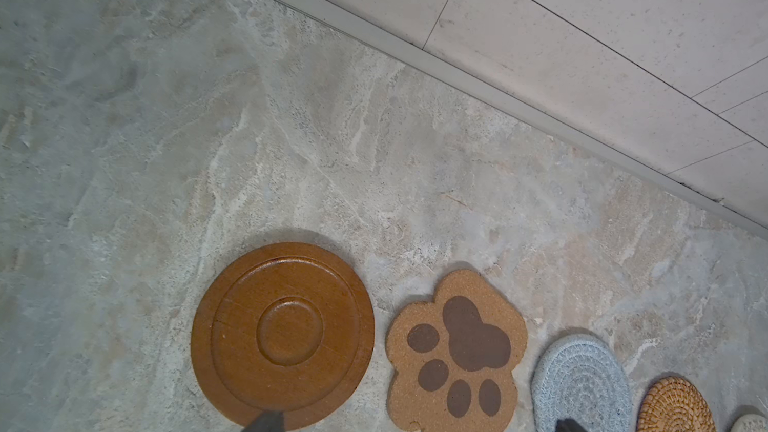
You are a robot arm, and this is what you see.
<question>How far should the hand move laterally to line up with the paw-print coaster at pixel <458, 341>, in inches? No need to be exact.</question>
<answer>1 inch to the right.</answer>
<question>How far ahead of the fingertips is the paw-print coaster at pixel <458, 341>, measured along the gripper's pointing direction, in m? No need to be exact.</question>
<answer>The paw-print coaster at pixel <458, 341>: 0.14 meters.</answer>
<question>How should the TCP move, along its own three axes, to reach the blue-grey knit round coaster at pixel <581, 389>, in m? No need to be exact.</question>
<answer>It's 0.14 meters right, 0.17 meters down and 0.14 meters forward in the gripper's frame.</answer>
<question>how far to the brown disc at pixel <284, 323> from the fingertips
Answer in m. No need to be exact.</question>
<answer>0.16 meters from the fingertips.</answer>
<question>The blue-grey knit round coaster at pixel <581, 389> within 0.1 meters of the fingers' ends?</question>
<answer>No.</answer>
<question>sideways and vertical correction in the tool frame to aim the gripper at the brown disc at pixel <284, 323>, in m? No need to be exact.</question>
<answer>To center the brown disc at pixel <284, 323> on the tool axis, the gripper moves 0.09 meters left and 0.07 meters down.</answer>
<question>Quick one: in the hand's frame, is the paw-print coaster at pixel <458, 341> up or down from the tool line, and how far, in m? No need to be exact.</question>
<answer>The up/down move of the end effector in its own frame that lines it up with the paw-print coaster at pixel <458, 341> is 0.11 meters down.</answer>
